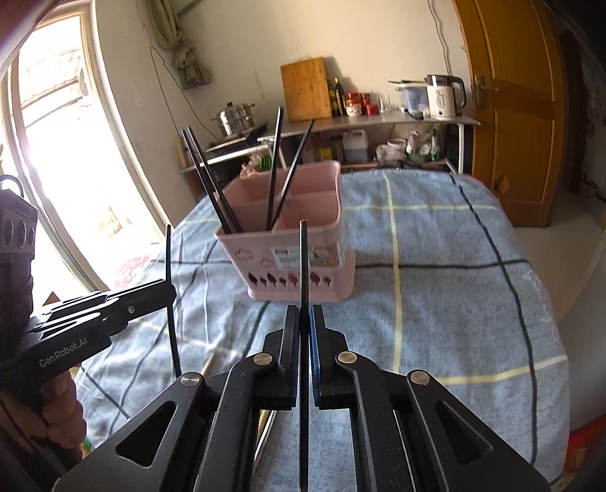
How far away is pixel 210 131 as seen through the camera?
158.3cm

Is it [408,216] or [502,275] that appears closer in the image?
[502,275]

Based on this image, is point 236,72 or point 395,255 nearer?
point 395,255

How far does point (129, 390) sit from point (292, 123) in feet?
5.145

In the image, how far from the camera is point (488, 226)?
29.5 cm

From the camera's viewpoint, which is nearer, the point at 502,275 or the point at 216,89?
the point at 502,275

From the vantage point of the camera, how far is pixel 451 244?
0.293m

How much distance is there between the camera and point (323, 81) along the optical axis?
1.183m

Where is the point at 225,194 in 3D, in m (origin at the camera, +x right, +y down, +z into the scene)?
(-0.099, -0.077, 0.284)

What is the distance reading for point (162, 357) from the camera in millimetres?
268

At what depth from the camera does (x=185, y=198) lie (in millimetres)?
1489

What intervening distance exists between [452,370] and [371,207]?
12.57 inches

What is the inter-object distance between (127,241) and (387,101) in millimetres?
3395

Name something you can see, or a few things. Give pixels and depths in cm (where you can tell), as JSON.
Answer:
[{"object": "wooden door", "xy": [518, 106]}, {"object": "black chopstick", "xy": [304, 264]}, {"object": "steel shelf", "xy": [378, 123], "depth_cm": 97.4}]

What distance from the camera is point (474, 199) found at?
360 mm

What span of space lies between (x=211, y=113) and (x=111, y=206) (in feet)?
9.652

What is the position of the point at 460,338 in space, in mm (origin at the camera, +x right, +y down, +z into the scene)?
(167, 88, 191)

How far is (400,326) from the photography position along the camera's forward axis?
0.747 ft
